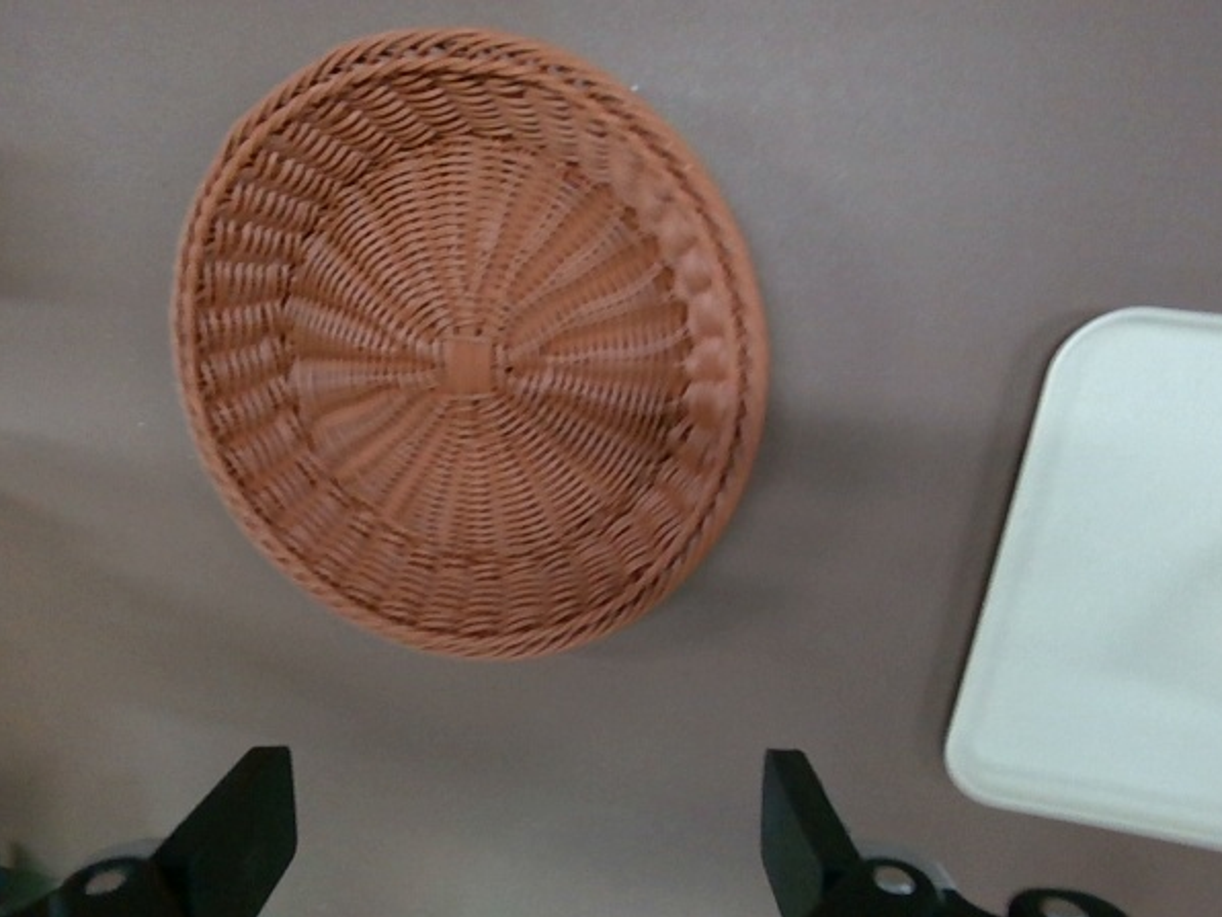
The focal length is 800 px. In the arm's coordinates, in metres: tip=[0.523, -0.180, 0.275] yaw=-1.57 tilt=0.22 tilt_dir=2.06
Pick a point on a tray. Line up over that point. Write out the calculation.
Tray: at (1143, 595)
Spot straight below the gripper: (665, 473)
Gap right in the image: about 0.238 m
Gap up in the image: about -0.060 m
Image right, in the arm's axes = (cos(yaw), sin(yaw)) = (cos(-1.57), sin(-1.57)) = (0.001, -1.000)
Image up, in the arm's axes = (-sin(yaw), cos(yaw)) = (1.000, 0.001)
Move = gap right * image right + gap up * image up = 0.238 * (0.001, -1.000) + (-0.060) * (1.000, 0.001) = (-0.060, -0.238) m
New position = tip + move = (0.523, -0.180) + (-0.060, -0.238) = (0.463, -0.418) m
Distance to move = sqrt((-0.060)^2 + (-0.238)^2) = 0.245 m
Lined up before moving (within 0.02 m)? 0.245 >= 0.02, so no
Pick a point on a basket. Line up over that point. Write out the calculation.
Basket: at (466, 370)
Spot straight below the gripper: (665, 473)
Gap right in the image: about -0.105 m
Gap up in the image: about 0.051 m
Image right, in the arm's axes = (cos(yaw), sin(yaw)) = (cos(-1.57), sin(-1.57)) = (0.001, -1.000)
Image up, in the arm's axes = (-sin(yaw), cos(yaw)) = (1.000, 0.001)
Move = gap right * image right + gap up * image up = -0.105 * (0.001, -1.000) + 0.051 * (1.000, 0.001) = (0.051, 0.105) m
New position = tip + move = (0.523, -0.180) + (0.051, 0.105) = (0.574, -0.075) m
Distance to move = sqrt(0.051^2 + 0.105^2) = 0.117 m
Lined up before moving (within 0.02 m)? 0.117 >= 0.02, so no
